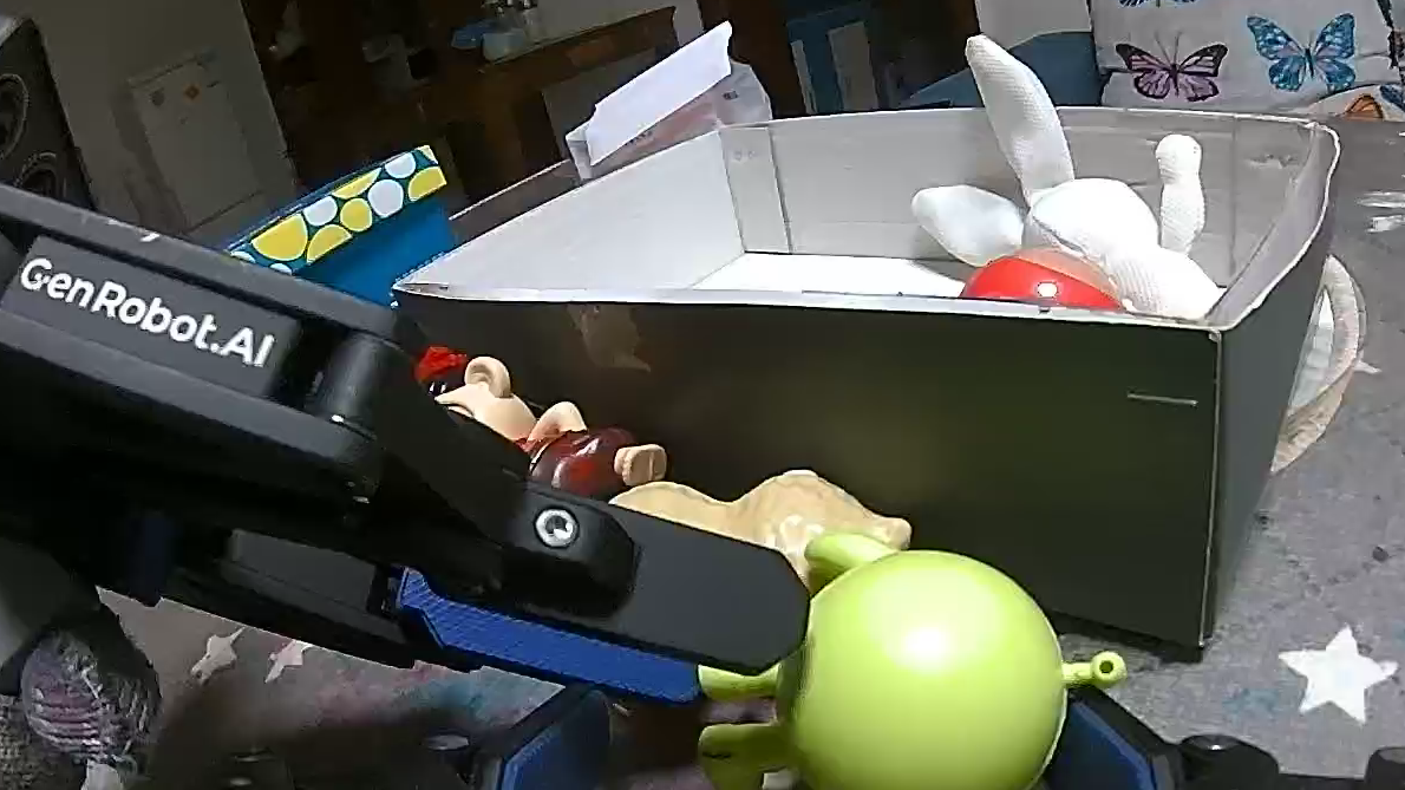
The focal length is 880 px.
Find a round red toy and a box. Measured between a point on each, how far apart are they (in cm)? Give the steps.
Round red toy: pixel (1045, 278), depth: about 21.6 cm
Box: pixel (723, 299), depth: about 18.9 cm
Difference across the image: about 8.0 cm
Depth difference = 21.6 - 18.9 = 2.7 cm
Total distance = sqrt(difference across the image^2 + depth difference^2) = sqrt(8.0^2 + 2.7^2) = 8.4 cm
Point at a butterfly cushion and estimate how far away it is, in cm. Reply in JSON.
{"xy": [1215, 23], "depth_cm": 135.0}
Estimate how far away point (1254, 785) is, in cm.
8.6
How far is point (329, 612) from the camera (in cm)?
14.6
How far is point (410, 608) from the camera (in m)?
0.148
